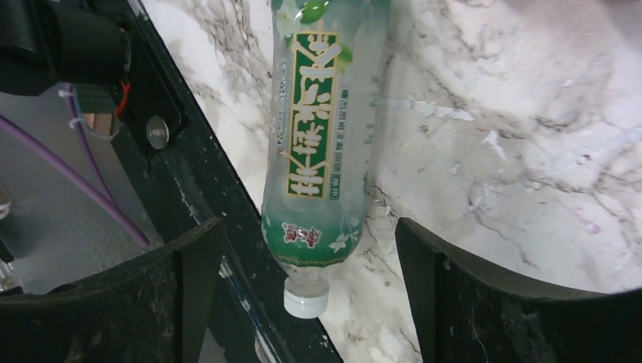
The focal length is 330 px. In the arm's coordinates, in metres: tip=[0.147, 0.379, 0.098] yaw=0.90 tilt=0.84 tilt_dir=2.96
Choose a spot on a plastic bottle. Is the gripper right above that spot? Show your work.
Plastic bottle: at (328, 32)
Where the gripper would land: (338, 208)
Gap right in the image ≈ -0.001 m
Gap up in the image ≈ 0.088 m
Image right, in the arm's axes = (cos(yaw), sin(yaw)) = (cos(0.90), sin(0.90)) = (0.622, 0.783)
Image up, in the arm's axes = (-sin(yaw), cos(yaw)) = (-0.783, 0.622)
Move = gap right * image right + gap up * image up = -0.001 * (0.622, 0.783) + 0.088 * (-0.783, 0.622) = (-0.070, 0.054) m
Goal = tip + move = (0.147, 0.379) + (-0.070, 0.054) = (0.077, 0.433) m
Length of the move = sqrt((-0.070)^2 + 0.054^2) = 0.088 m
Lined up (within 0.02 m)? 0.088 >= 0.02, so no
